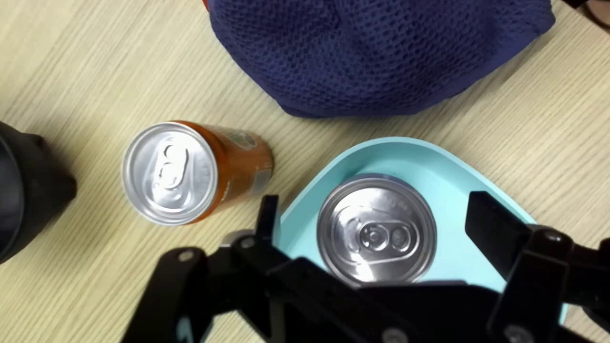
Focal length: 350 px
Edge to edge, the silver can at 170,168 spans 5.3 cm.
